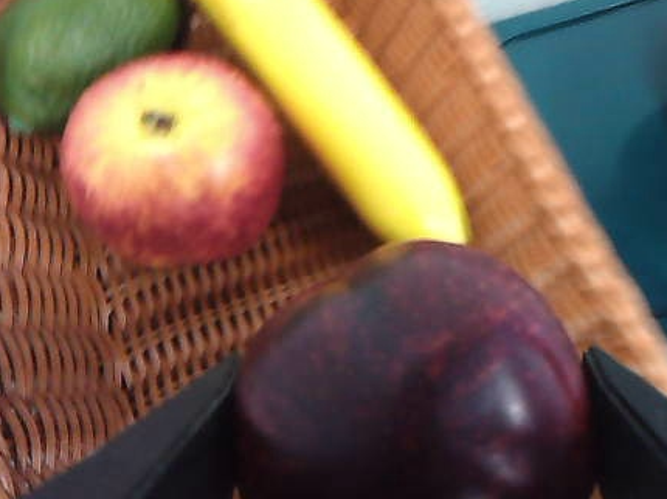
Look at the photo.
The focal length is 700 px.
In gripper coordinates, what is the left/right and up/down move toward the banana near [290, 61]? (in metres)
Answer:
Move 0.048 metres left and 0.029 metres up.
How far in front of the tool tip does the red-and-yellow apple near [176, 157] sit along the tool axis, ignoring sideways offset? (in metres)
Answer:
0.100 metres ahead.
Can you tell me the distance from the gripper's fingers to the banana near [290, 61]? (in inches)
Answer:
About 6.5 inches straight-line.
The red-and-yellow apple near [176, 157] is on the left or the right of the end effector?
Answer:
For the red-and-yellow apple near [176, 157], it's left.
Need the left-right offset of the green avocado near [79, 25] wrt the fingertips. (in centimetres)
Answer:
11.8 centimetres left, roughly.
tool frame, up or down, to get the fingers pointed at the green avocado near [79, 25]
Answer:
You'd move up.
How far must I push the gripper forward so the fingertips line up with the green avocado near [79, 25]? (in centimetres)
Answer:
Still 14.6 centimetres.
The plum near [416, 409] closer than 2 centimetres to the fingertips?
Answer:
No.
